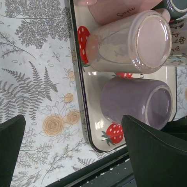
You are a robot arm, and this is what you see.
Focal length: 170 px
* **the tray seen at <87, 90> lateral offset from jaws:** 23 millimeters right.
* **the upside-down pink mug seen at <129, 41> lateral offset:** 70 millimeters right.
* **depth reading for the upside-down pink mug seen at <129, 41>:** 216 millimeters.
